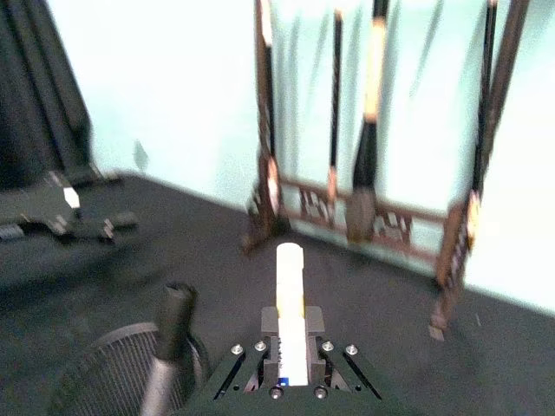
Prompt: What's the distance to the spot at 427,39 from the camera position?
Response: Somewhere near 33.5 centimetres.

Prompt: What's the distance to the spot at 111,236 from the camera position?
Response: Somewhere near 33.0 centimetres.

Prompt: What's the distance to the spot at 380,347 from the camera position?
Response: Somewhere near 32.1 centimetres.

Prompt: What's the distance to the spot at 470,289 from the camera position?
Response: Somewhere near 38.8 centimetres.

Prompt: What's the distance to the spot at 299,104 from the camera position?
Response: Somewhere near 46.1 centimetres.

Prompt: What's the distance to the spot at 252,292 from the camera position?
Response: Somewhere near 40.3 centimetres.

